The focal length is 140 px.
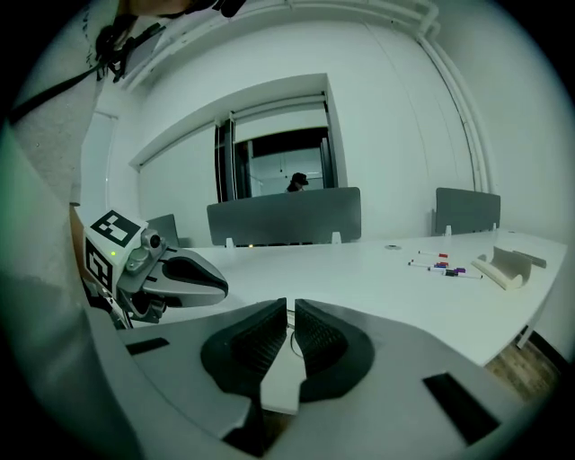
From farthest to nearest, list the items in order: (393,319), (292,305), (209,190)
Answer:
(209,190)
(292,305)
(393,319)

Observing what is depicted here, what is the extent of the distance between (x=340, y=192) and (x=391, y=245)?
32.1 cm

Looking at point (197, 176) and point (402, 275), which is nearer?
point (402, 275)

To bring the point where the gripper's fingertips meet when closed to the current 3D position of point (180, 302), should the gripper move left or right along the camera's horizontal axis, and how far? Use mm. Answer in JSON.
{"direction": "left", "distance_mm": 123}

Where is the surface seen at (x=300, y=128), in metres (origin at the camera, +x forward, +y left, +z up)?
(0.821, -0.071, 0.731)

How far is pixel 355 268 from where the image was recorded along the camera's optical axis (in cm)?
36.3

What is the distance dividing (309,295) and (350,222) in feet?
1.42

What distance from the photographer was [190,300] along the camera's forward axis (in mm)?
130

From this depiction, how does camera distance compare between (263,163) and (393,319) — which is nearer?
(393,319)

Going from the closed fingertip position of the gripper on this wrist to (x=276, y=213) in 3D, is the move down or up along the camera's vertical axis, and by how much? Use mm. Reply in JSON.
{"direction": "up", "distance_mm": 141}

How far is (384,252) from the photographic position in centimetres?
44.2

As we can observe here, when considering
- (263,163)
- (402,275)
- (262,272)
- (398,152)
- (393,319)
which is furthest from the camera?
(263,163)

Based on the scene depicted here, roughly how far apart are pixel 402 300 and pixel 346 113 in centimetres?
86.7

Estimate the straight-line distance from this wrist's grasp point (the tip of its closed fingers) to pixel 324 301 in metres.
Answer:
0.18

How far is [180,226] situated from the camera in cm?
104.7

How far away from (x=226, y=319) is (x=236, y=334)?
0.02m

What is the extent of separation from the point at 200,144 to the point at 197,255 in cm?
121.6

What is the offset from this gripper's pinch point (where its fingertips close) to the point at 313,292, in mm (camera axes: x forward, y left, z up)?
(171, -56, -78)

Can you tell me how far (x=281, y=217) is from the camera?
0.64 m

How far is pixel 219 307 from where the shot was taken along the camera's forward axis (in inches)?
9.41

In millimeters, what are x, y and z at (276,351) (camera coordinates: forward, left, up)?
(82, 11, -90)

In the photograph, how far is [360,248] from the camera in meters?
0.52

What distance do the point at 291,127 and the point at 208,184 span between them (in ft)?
2.48

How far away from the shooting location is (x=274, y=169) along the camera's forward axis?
122.4 cm

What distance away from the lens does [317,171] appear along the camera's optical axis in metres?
1.14

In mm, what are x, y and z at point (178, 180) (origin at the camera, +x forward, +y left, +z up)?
(986, 1017, 469)

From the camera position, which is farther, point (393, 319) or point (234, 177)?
point (234, 177)
